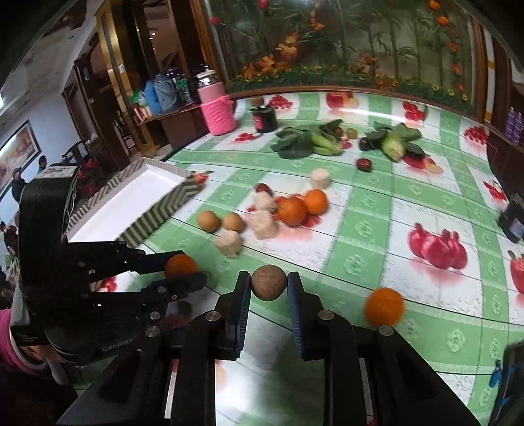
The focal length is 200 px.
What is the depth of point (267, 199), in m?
0.233
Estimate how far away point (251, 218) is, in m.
0.247
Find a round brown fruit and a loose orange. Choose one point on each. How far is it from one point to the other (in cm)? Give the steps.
Round brown fruit: at (269, 282), depth ≈ 11.0 cm
Loose orange: at (384, 306), depth ≈ 12.1 cm
Gap in the image plane ≈ 8.9 cm
Depth gap = 12.1 − 11.0 = 1.1 cm
Total distance = √(gap in the image plane² + depth gap²) = √(8.9² + 1.1²) = 9.0 cm
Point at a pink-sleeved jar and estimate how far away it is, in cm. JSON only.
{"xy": [218, 108], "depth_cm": 44.1}
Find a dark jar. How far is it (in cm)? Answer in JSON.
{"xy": [264, 120], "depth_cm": 42.2}
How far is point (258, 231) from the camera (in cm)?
21.2
